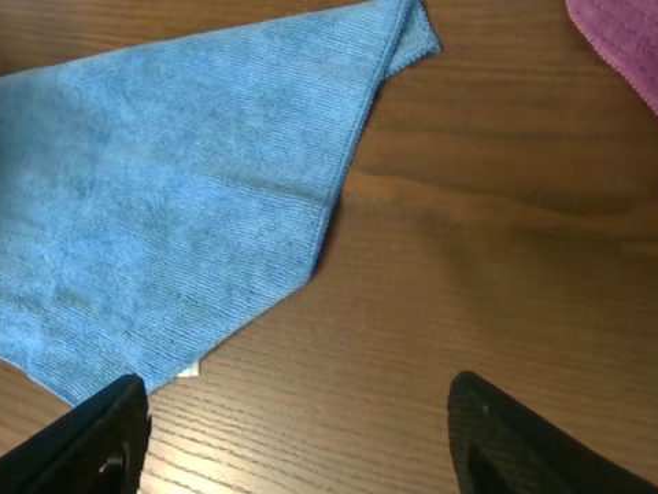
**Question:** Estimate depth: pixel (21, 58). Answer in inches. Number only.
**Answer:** 11.3

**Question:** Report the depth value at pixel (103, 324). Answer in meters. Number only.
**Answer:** 0.244

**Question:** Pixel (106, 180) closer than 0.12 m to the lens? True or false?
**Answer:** false

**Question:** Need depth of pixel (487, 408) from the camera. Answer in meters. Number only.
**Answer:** 0.081

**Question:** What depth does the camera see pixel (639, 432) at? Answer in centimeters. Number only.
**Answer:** 20.1

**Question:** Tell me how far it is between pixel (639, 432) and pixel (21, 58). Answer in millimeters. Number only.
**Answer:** 413

